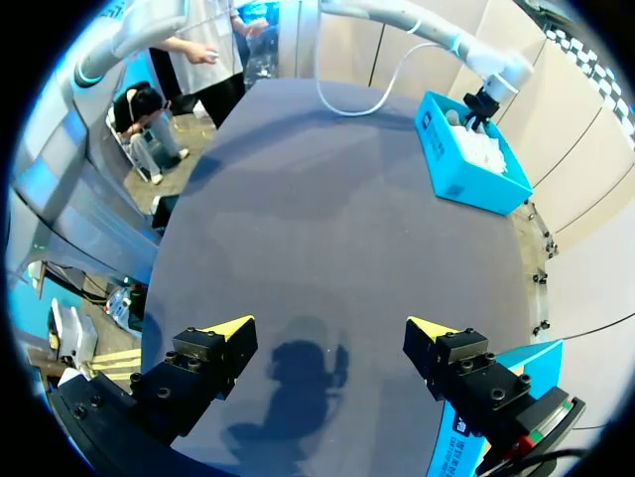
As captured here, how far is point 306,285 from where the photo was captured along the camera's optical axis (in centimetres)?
36.5

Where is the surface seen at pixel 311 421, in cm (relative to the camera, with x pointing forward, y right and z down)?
(26.5, -3.6, 30.8)

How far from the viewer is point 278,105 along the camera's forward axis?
586 mm

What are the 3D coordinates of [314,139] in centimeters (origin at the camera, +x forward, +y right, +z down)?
(52.0, -4.9, -28.6)

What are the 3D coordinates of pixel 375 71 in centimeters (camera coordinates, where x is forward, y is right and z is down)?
(133.4, 38.2, -151.3)

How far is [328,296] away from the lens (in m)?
0.362

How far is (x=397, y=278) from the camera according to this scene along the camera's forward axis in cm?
38.6

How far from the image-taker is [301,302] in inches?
13.89

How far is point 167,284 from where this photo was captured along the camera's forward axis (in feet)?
1.081

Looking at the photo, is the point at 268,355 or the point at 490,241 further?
the point at 490,241

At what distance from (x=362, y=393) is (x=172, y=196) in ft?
3.840

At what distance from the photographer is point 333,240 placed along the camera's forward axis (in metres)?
0.405

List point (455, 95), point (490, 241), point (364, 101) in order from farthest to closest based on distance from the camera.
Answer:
point (455, 95)
point (364, 101)
point (490, 241)

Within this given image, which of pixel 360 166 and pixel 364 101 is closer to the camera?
pixel 360 166

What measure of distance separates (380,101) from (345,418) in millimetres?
927

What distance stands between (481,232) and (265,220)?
54.0 cm

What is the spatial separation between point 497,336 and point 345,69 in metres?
2.111

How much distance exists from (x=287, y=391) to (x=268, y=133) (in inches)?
24.37

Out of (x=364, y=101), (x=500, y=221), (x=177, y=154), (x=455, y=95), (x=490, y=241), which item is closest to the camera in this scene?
(x=490, y=241)

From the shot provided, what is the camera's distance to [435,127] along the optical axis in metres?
0.475

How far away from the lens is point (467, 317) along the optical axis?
363mm

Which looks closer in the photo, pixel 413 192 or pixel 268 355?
pixel 268 355

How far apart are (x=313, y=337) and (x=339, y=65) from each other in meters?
2.065
